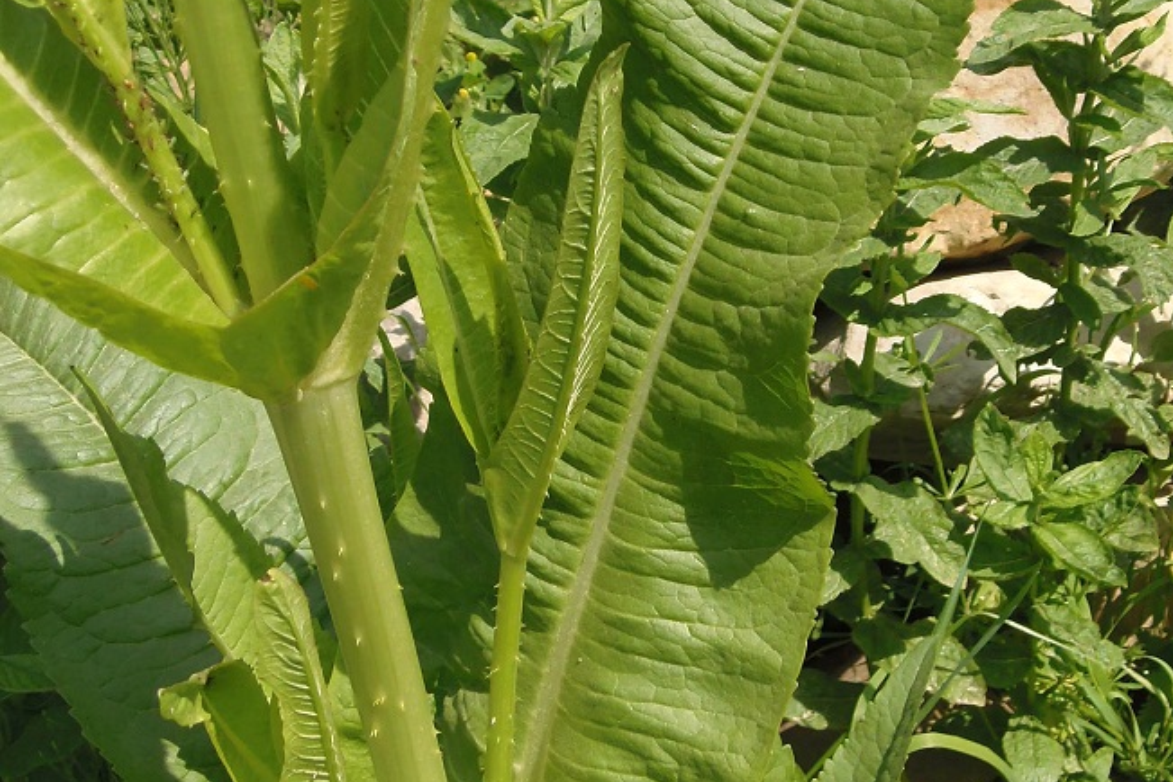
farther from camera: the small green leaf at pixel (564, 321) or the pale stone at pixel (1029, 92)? the pale stone
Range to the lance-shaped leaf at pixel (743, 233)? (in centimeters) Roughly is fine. 56 cm
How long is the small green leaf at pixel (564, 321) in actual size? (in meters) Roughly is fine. 0.10 m
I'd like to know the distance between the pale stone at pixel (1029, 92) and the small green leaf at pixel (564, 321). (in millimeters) 504 mm
